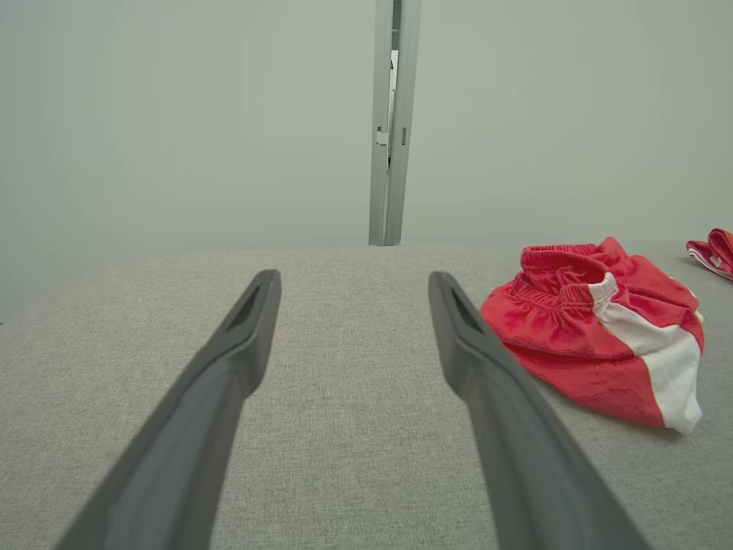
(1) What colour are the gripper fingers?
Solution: The gripper fingers are grey.
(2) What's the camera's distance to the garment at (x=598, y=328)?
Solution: 28.5 cm
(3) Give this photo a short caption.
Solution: A crumpled piece of fabric rests on a flat surface in front of a robot gripper.
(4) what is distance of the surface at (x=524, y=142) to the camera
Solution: 81.3 cm
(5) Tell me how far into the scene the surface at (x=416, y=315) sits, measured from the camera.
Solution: 37.6 cm
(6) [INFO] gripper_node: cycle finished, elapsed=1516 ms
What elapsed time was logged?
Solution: The logged elapsed time was 1516 ms.
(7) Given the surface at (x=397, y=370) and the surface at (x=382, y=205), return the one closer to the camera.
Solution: the surface at (x=397, y=370)
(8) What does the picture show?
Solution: It shows two gripper fingers over a plain textured surface, with crumpled fabric to the right and a pale wall or panel behind.
